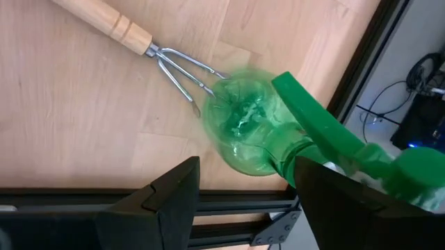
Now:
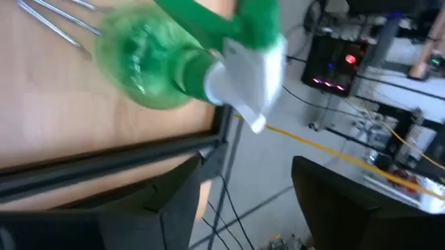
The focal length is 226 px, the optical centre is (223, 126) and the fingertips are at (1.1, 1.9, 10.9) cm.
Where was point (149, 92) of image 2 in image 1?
[240, 155]
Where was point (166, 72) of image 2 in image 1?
[266, 146]
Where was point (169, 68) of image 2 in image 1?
[268, 143]
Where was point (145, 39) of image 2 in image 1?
[253, 109]
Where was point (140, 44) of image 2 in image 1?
[248, 112]
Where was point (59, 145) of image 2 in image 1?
[150, 178]
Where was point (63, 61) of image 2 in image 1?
[176, 111]
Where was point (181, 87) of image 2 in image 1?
[275, 165]
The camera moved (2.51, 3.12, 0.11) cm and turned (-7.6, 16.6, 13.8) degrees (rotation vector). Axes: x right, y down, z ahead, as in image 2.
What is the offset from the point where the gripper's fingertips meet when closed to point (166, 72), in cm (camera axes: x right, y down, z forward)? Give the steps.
In image 1: (266, 146)
Lens distortion: small
Corrected for the turn = (266, 146) rotated by (7.6, -16.6, -13.8) degrees = (200, 113)
Parallax in y = 113 - 72 = 41 px
Pixels from centre = 113 - 126 = -13 px
Depth = (focal length * move down - pixels from centre * move ahead) / parallax = (226 * 3.12 - (-13) * 0.11) / 41 = (705.12 - (-1.43)) / 41 = 706.55 / 41 = 17.2 cm
Right of the camera = (x - centre x) * depth / focal length = (166 - 223) * 17.2 / 226 = -4.3 cm
Down from the camera = (y - centre y) * depth / focal length = (72 - 126) * 17.2 / 226 = -4.1 cm
Offset = (right, down, depth) - fingertips = (-4.3, -4.1, 17.2) - (1.1, 1.9, 10.9) = (-5.4, -6.0, 6.3) cm
Between the fingers? no
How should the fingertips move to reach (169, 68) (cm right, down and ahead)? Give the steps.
In image 1: (268, 143)
Lens distortion: small
Corrected for the turn = (268, 143) rotated by (7.6, -16.6, -13.8) degrees = (202, 110)
Parallax in y = 110 - 68 = 42 px
Pixels from centre = 110 - 126 = -16 px
Depth = (focal length * move down - pixels from centre * move ahead) / parallax = (226 * 3.12 - (-16) * 0.11) / 42 = (705.12 - (-1.76)) / 42 = 706.88 / 42 = 16.8 cm
Right of the camera = (x - centre x) * depth / focal length = (169 - 223) * 16.8 / 226 = -4.0 cm
Down from the camera = (y - centre y) * depth / focal length = (68 - 126) * 16.8 / 226 = -4.3 cm
Offset = (right, down, depth) - fingertips = (-4.0, -4.3, 16.8) - (1.1, 1.9, 10.9) = (-5.1, -6.2, 5.9) cm
Between the fingers? no
